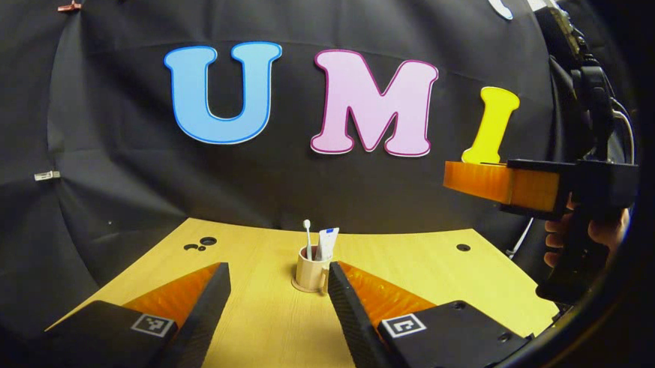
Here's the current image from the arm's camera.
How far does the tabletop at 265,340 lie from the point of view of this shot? 348 mm.
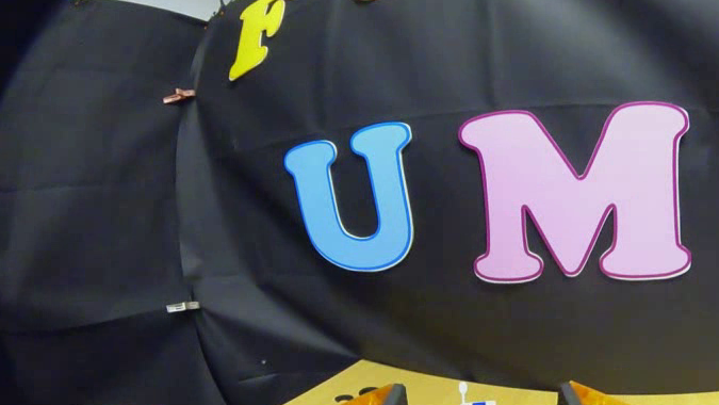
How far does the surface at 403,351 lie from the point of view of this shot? 751 mm.
